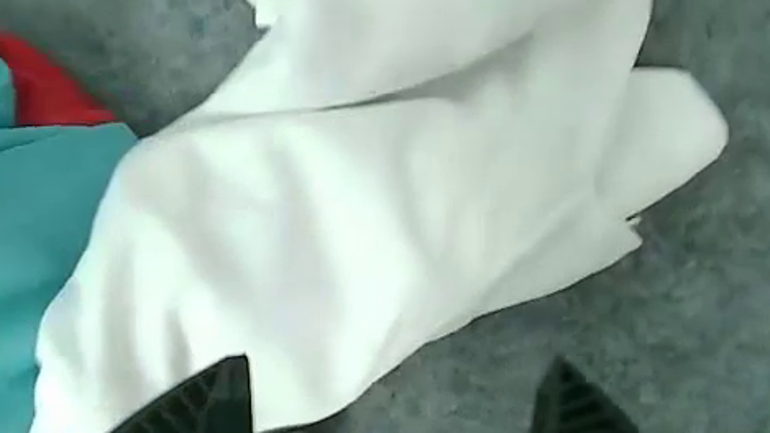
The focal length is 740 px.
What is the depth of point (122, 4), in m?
0.26
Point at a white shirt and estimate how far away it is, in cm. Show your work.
Location: (412, 171)
Endpoints: (113, 177), (717, 107)
Apparent span = sqrt((717 - 113)^2 + (177 - 107)^2) = 608 px
Real span ≈ 18.8 cm
Distance from the camera = focal length * real span / apparent span = 740 * 18.8 / 608 = 22.9 cm
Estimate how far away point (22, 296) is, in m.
0.19
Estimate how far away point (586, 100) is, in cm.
22.8
